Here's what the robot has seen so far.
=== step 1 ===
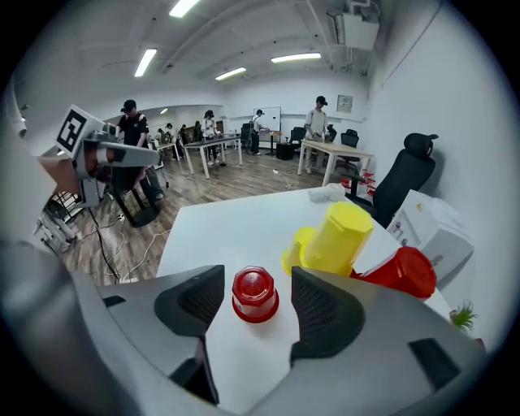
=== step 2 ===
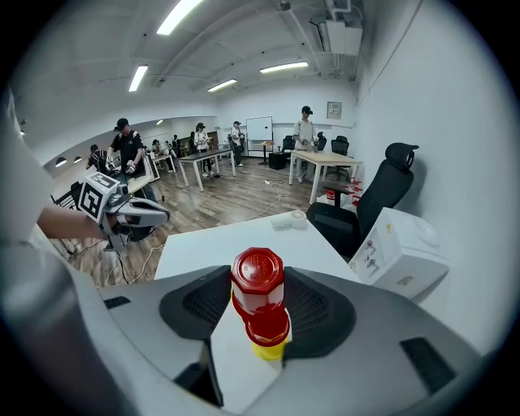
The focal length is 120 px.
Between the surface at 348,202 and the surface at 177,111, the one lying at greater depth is the surface at 177,111.
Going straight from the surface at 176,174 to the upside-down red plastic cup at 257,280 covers 538.4 centimetres.
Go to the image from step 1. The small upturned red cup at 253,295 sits 11.7 centimetres from the camera.
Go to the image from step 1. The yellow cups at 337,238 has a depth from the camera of 10.1 centimetres.
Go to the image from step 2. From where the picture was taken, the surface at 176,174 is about 422.3 centimetres away.
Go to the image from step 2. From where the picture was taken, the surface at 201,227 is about 166.0 centimetres away.
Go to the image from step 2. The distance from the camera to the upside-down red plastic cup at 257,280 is 9.7 centimetres.
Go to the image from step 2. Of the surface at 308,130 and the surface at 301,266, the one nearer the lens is the surface at 301,266.
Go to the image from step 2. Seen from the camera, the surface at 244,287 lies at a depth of 9.3 centimetres.
